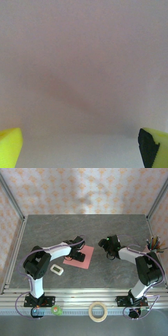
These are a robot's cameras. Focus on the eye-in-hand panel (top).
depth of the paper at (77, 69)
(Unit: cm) 9.2 cm
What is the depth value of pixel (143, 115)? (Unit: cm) 10.1 cm
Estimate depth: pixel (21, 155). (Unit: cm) 10.3 cm
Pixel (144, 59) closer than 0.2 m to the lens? yes
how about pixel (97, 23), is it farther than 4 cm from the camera yes
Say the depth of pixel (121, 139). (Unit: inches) 4.1 in
